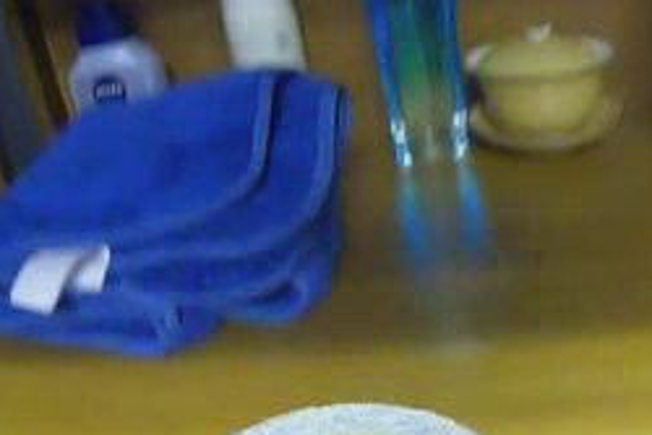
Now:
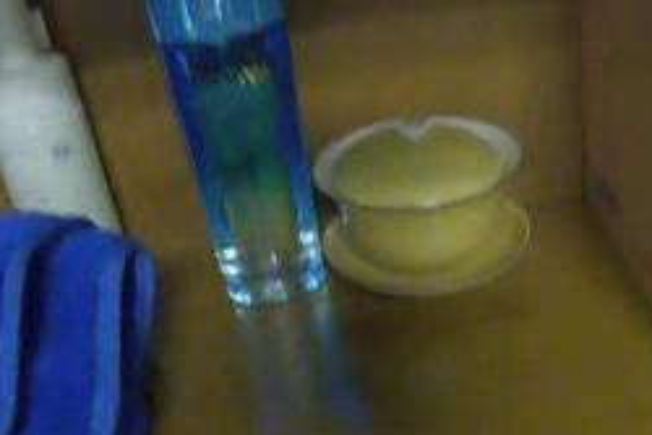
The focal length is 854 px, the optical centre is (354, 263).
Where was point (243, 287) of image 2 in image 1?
[409, 152]
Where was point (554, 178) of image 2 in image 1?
[644, 88]
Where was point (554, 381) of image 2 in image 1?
[634, 201]
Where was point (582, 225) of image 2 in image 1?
out of view
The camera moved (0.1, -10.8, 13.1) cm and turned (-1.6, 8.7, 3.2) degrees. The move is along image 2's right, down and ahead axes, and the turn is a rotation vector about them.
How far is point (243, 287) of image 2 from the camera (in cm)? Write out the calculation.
Same point in image 1: (409, 152)
Lens distortion: too large to triangulate
Depth ≈ 39.5 cm
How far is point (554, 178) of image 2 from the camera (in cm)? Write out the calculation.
Same point in image 1: (644, 88)
Lens distortion: too large to triangulate
Depth ≈ 43.6 cm
